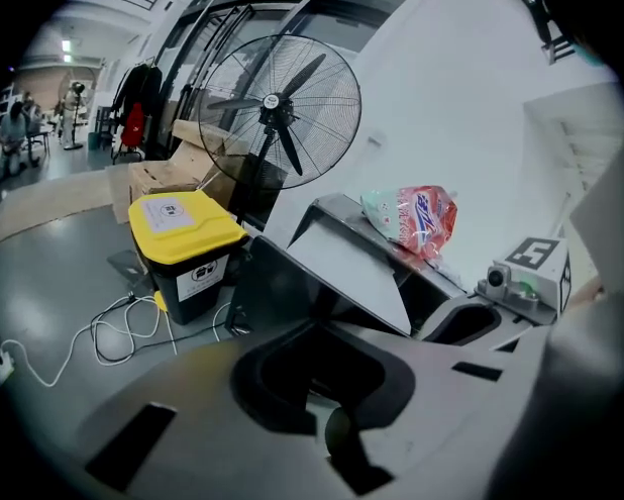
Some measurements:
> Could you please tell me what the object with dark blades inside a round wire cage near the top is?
A fan
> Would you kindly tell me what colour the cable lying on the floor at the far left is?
White
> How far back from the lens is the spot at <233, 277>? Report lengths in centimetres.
102.4 cm.
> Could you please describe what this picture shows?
It is a wide-angle view of an indoor workspace with a large black fan, a black bin with a yellow lid, cardboard boxes, a colourful plastic bag and cables on a grey floor.
